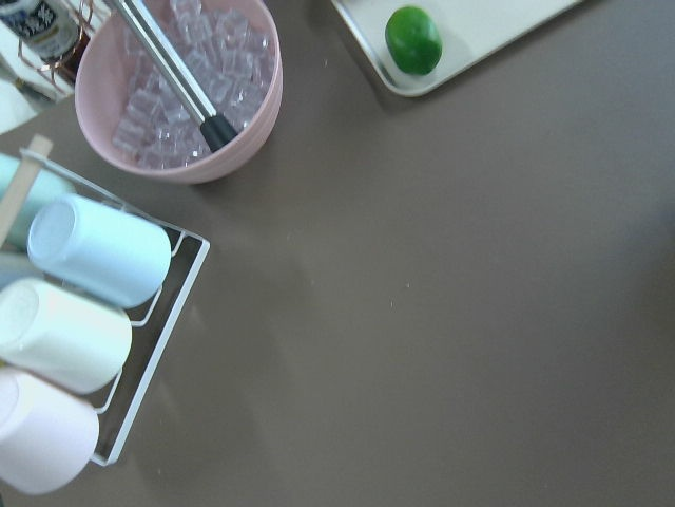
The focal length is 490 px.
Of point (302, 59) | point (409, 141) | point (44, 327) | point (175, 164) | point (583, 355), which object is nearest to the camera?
point (44, 327)

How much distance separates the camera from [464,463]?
1.355ft

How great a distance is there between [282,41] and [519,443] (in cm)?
47.2

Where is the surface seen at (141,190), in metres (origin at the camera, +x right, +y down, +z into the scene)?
(-0.211, -0.071, 0.528)

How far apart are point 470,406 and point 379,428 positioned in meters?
0.082

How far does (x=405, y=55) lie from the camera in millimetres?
465

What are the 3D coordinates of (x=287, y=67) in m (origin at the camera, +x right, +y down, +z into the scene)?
(-0.056, -0.208, 0.540)

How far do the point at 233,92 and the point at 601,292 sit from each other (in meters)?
0.388

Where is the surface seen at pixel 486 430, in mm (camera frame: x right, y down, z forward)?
(126, 148, 417)

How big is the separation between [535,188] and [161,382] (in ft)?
1.319

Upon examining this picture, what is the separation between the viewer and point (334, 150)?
1.667 feet

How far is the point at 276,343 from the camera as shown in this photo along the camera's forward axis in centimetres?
46.4

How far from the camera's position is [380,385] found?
0.440m

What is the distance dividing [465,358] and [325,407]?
132 mm

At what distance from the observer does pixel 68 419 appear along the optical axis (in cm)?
33.7

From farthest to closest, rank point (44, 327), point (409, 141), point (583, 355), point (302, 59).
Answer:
point (302, 59) → point (409, 141) → point (583, 355) → point (44, 327)

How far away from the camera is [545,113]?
487 millimetres

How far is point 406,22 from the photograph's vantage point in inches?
17.83

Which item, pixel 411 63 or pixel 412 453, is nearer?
pixel 412 453

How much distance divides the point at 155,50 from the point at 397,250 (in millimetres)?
277

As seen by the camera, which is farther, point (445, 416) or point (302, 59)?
point (302, 59)

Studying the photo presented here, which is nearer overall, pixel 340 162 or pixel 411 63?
pixel 411 63

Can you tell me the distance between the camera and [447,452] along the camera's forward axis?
1.369 ft
